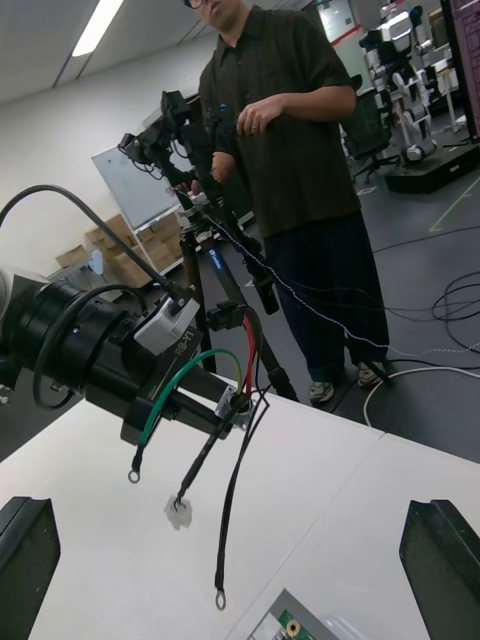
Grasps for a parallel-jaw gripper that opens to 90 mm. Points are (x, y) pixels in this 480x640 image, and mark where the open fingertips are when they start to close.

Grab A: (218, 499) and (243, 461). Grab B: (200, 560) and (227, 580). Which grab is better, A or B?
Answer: A

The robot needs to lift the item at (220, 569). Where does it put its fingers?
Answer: [[212, 524], [262, 469]]

